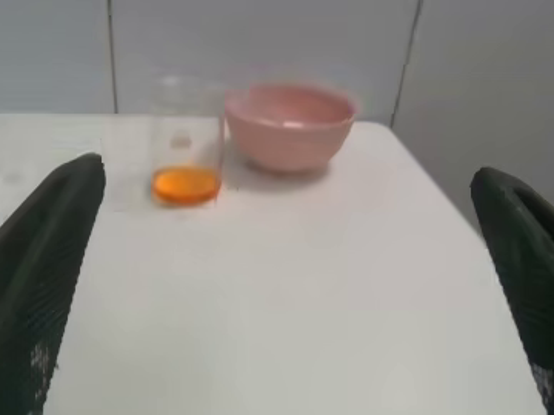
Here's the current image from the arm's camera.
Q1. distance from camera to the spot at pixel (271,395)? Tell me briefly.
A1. The spot at pixel (271,395) has a depth from the camera of 30.8 cm.

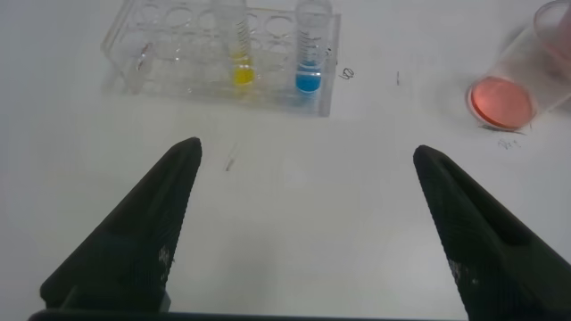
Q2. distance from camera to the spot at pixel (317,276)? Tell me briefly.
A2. The spot at pixel (317,276) has a depth from the camera of 26.7 cm.

